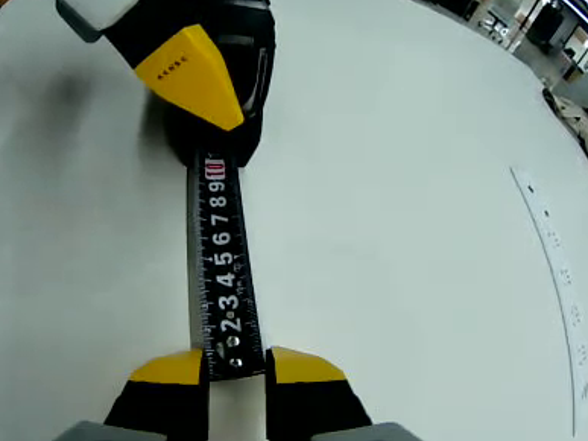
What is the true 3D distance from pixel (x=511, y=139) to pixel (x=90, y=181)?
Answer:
44.6 centimeters
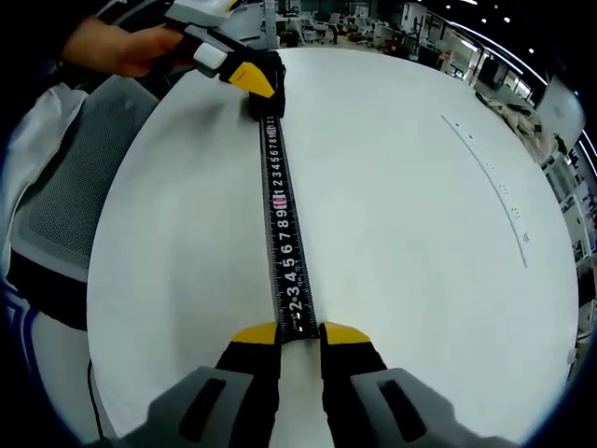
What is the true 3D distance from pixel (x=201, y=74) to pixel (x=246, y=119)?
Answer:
36.5 centimeters
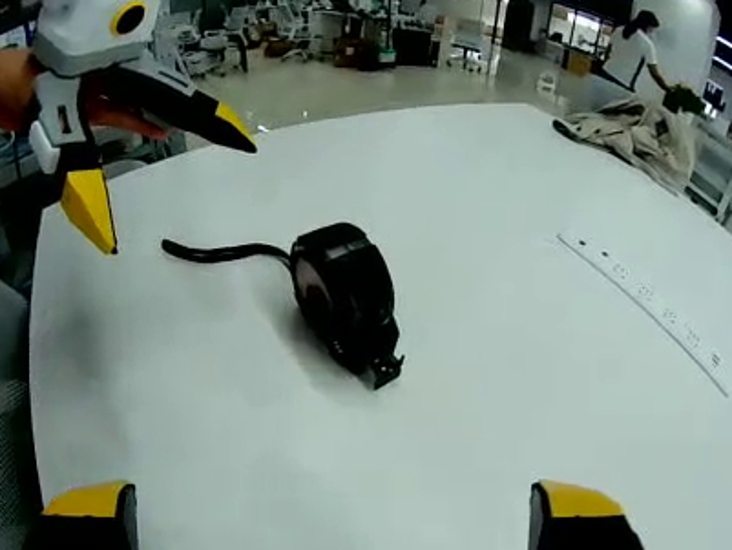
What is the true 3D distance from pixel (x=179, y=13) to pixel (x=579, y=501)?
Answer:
588.8 centimeters
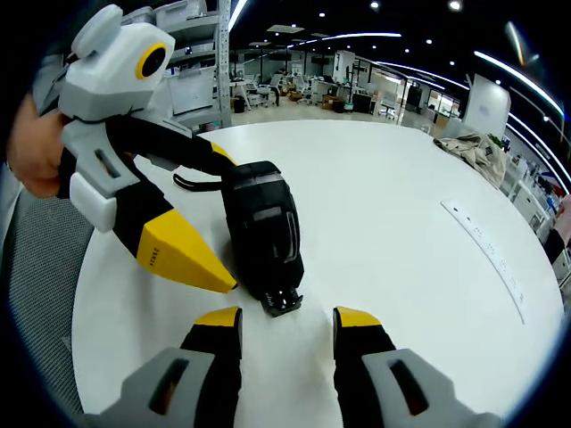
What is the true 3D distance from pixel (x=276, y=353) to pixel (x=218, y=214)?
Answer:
16.3 centimeters
